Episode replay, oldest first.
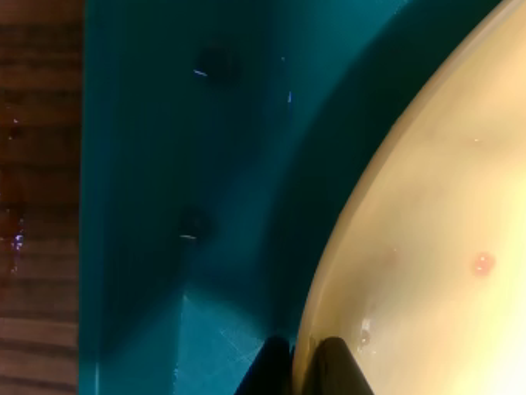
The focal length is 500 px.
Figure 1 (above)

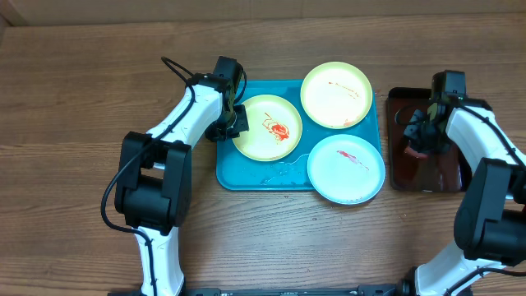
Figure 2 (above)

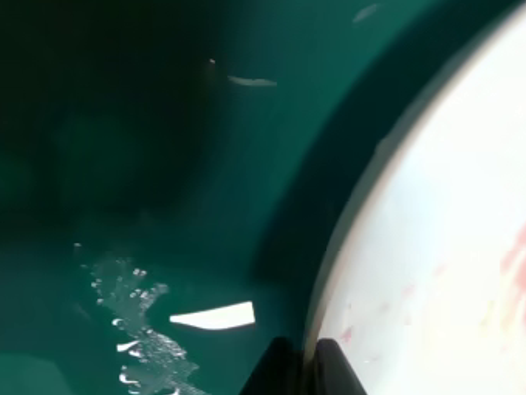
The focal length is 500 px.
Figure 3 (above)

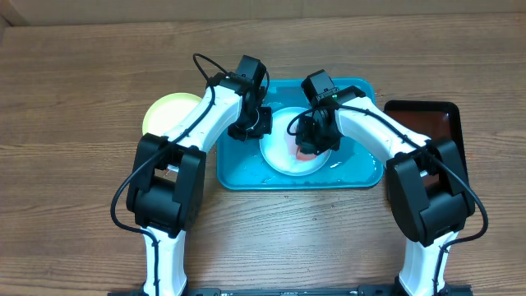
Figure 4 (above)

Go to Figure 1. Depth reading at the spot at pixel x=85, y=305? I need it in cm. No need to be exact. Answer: 10
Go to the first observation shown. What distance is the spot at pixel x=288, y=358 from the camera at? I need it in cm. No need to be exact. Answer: 8
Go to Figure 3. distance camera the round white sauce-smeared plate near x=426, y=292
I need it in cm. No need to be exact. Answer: 11
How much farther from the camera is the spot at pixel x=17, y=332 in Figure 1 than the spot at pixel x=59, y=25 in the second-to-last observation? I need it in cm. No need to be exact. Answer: 2
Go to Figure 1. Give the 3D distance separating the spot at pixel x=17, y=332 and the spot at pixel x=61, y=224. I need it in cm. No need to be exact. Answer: 3
